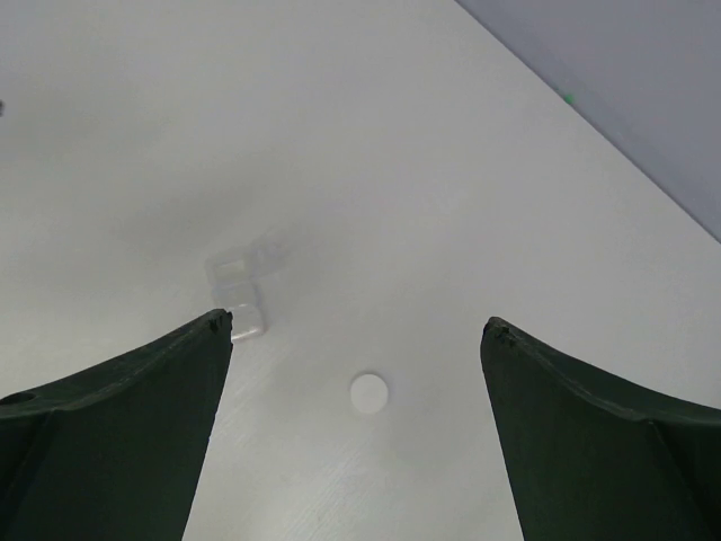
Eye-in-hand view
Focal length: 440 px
In this image, the depth of the spot at (620, 361) is roughly 50 centimetres.
In this image, the depth of the spot at (227, 349) is roughly 15 centimetres.
The spot at (471, 109) lies at a distance from the spot at (76, 88) of about 45 centimetres.
The picture puts the spot at (415, 88) at a depth of 54 centimetres.
The picture puts the spot at (681, 191) at a depth of 56 centimetres.
The scene depth at the spot at (76, 88) is 47 centimetres.
